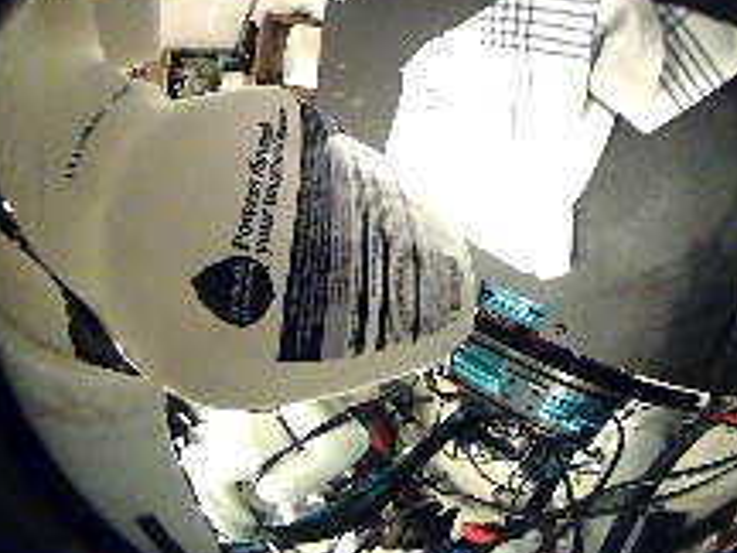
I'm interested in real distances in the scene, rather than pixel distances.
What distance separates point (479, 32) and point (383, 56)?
268 mm

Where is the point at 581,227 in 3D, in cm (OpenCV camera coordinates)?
(20.3, -3.4, 19.1)

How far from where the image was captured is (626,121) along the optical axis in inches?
4.55

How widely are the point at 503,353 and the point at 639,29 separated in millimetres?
499

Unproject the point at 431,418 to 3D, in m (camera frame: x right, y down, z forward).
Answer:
(0.455, 1.225, 2.105)

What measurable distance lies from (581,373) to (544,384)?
0.067 meters

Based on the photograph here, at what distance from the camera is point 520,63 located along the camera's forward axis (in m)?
0.138

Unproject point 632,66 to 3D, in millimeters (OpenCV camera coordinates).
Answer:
(184, -133, 72)

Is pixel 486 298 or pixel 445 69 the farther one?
pixel 486 298

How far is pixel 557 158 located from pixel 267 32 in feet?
4.740

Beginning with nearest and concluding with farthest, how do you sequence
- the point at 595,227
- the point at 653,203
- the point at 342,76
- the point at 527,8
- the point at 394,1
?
1. the point at 527,8
2. the point at 653,203
3. the point at 595,227
4. the point at 394,1
5. the point at 342,76

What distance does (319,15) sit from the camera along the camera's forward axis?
89.4 cm

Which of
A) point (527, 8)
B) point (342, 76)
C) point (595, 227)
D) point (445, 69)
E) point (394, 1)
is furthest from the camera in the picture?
point (342, 76)

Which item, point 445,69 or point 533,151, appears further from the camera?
point 445,69

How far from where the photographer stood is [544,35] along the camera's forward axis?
10.1cm

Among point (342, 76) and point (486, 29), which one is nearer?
point (486, 29)

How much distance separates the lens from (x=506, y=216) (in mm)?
243

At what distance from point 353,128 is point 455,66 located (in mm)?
305

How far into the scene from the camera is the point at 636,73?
74mm

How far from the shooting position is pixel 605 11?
5.5 centimetres

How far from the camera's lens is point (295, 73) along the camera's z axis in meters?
0.871

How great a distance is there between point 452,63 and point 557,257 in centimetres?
24.2

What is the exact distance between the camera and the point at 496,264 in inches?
11.58
